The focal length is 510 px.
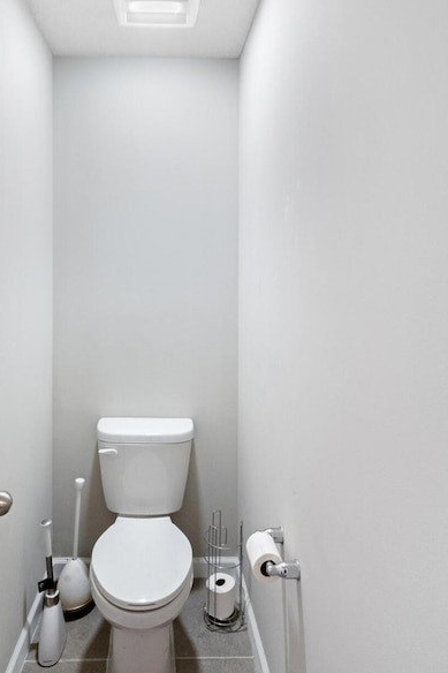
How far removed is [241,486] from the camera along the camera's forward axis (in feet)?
7.66

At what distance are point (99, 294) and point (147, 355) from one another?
1.18 ft

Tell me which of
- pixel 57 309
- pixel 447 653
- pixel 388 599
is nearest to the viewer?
pixel 447 653

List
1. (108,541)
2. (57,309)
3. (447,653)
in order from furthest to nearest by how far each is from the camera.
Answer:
(57,309), (108,541), (447,653)

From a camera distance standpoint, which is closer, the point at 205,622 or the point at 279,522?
the point at 279,522

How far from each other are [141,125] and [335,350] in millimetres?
1632

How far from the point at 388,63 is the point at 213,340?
1674mm

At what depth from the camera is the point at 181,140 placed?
2.24m

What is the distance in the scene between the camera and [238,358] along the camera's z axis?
2364 millimetres

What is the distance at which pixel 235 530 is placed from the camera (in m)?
2.45

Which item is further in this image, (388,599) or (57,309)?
(57,309)

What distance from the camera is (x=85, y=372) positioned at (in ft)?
7.56

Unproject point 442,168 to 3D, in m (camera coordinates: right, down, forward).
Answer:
(0.27, -0.21, 0.65)

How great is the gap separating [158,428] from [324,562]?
1.21 metres

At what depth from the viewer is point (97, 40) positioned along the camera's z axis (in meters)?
2.01

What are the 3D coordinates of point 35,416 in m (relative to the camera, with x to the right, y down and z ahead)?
(-0.75, 0.31, 1.98)

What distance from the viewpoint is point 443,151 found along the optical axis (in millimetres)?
646

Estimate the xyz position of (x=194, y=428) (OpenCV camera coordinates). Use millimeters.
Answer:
(-145, 406, 2355)

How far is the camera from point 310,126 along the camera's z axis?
1181 mm

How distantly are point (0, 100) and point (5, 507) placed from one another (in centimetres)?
120

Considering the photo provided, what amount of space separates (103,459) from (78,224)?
3.43ft

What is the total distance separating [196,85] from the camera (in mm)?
2225
